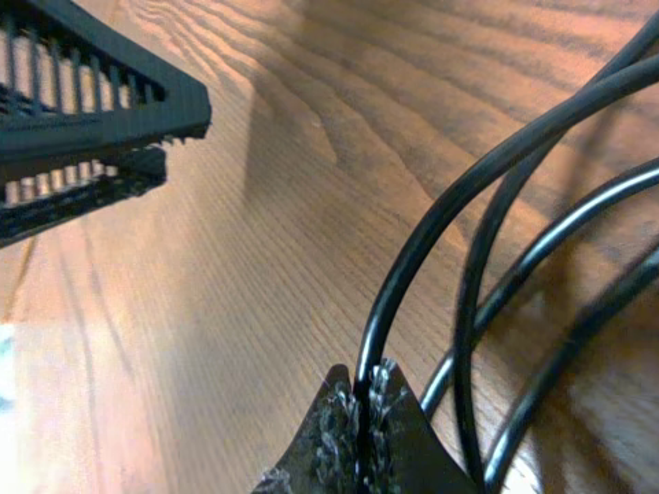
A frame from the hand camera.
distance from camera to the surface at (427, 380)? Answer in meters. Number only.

0.123

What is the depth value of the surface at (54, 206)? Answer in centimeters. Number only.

17.5

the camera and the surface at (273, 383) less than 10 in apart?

yes

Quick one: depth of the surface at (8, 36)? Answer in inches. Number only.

4.6

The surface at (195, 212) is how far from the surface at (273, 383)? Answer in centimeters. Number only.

12.4

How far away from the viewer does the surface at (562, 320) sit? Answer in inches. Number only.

3.9

